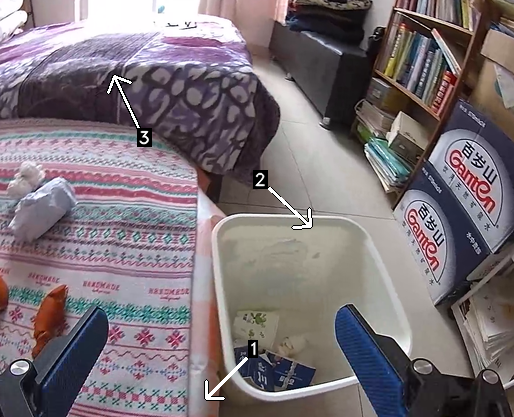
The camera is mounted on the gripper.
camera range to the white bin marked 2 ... 378 millimeters
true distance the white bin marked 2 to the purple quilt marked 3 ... 463 millimeters
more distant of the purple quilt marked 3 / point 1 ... the purple quilt marked 3
